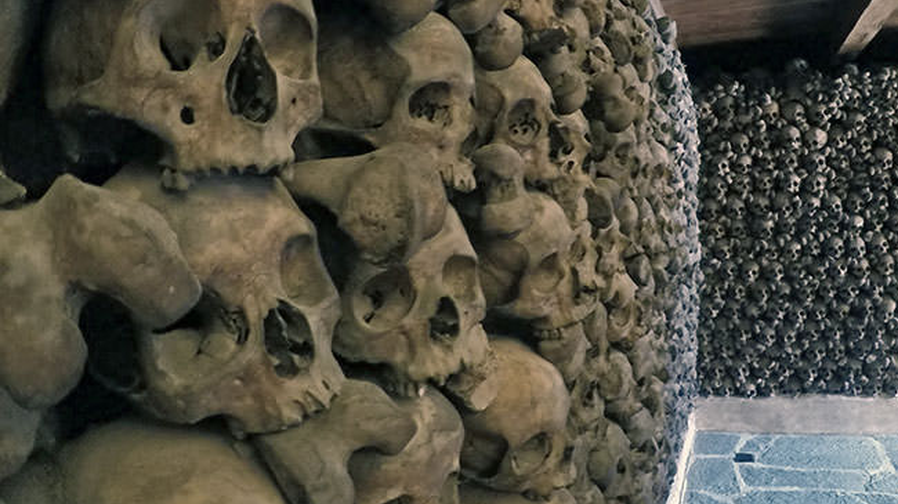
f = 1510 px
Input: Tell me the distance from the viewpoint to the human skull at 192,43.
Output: about 843 mm
